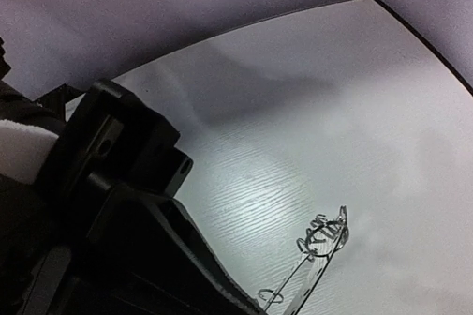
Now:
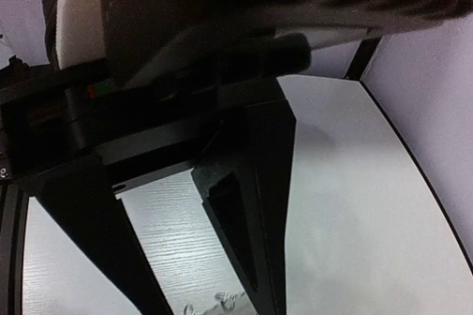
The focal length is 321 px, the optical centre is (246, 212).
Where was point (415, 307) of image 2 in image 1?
out of view
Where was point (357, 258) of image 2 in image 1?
[407, 199]
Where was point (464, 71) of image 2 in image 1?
out of view
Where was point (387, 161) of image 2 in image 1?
[422, 80]
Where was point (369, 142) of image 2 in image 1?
[398, 63]
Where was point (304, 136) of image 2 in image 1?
[326, 77]
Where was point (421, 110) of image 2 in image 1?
[445, 14]
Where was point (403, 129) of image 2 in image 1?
[433, 39]
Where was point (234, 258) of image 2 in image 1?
moved
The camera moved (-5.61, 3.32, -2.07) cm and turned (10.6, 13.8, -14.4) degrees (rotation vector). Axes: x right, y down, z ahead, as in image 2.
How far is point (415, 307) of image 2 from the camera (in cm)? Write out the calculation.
Match in image 1: out of view, so can't triangulate
Estimated depth ≈ 42.0 cm
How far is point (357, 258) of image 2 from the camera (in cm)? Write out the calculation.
Match in image 1: (407, 199)
Lens distortion: too large to triangulate
Estimated depth ≈ 44.6 cm
